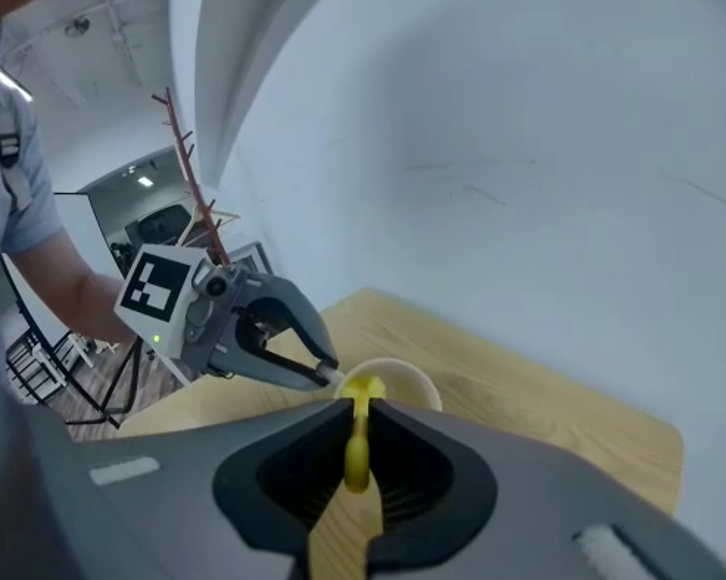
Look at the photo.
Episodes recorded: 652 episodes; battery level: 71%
- Depth-wise, which is further back, the surface at column 307, row 261 or the surface at column 320, row 333?
- the surface at column 307, row 261
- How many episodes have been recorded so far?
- 652 episodes
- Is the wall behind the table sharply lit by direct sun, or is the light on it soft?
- Soft, diffuse light
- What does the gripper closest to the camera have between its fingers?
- It is holding a slim yellow object.
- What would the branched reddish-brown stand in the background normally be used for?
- Hanging coats or clothes
